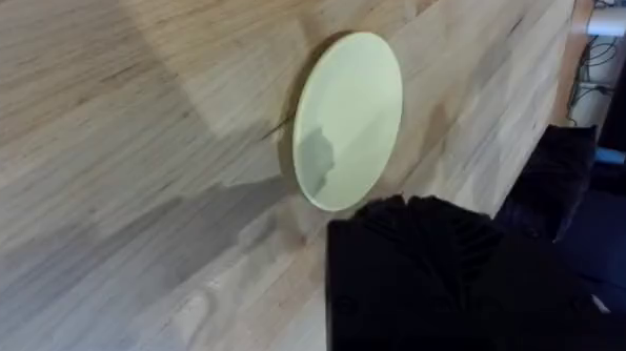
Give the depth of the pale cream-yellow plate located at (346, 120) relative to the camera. ~24.9 centimeters
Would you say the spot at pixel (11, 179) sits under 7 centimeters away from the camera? nope
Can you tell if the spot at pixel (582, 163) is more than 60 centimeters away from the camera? yep
